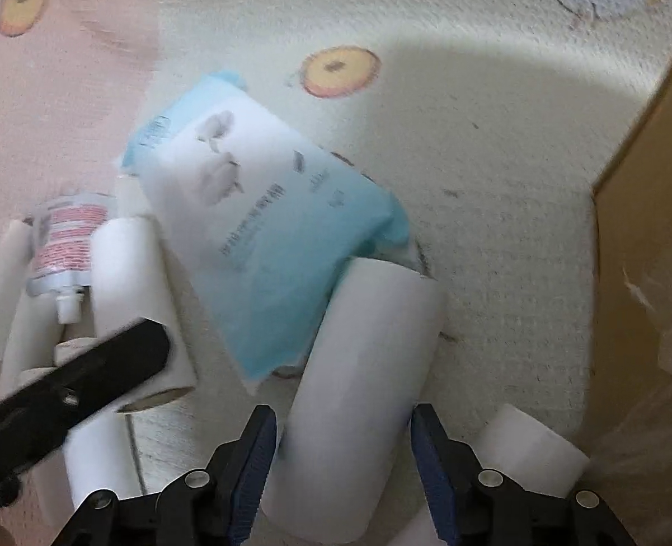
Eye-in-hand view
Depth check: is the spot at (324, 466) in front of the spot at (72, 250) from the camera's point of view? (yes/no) Yes.
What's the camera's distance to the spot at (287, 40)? 211 mm.
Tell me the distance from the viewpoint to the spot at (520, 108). 159 mm.
